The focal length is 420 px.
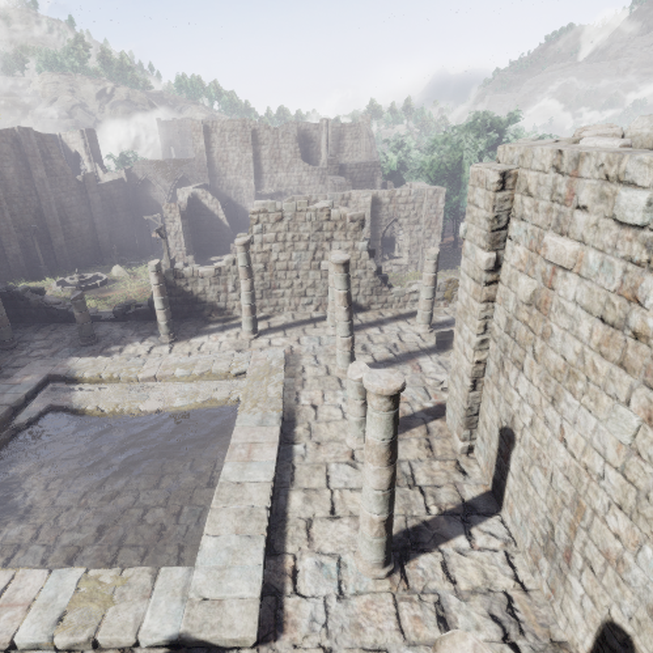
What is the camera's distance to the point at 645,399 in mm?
5211

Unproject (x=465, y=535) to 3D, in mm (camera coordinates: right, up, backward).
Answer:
(2736, -4186, -8388)

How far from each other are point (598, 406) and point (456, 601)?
4067 millimetres

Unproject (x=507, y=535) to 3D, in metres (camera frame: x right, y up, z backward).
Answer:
(3.55, -4.17, -8.42)

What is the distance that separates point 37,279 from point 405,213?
104ft

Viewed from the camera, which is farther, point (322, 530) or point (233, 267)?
point (233, 267)

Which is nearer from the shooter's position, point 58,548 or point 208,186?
point 58,548

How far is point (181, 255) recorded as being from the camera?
34154 mm

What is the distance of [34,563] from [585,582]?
32.1 ft

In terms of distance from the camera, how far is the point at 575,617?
21.2 feet

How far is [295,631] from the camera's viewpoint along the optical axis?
6498 millimetres

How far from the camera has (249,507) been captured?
27.7ft

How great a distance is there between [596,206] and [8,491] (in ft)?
43.1

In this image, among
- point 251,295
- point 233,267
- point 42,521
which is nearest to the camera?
point 42,521

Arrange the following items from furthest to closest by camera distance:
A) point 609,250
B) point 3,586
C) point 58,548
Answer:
point 58,548 > point 3,586 > point 609,250

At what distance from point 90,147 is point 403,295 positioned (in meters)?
43.0

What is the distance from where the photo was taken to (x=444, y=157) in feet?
125

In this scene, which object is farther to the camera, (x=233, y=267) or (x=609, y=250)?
(x=233, y=267)

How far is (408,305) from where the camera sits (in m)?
19.8

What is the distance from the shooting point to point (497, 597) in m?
7.24

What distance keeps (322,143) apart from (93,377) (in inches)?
1909

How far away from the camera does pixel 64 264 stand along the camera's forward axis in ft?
129

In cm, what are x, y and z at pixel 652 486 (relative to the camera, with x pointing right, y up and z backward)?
(376, -187, -511)
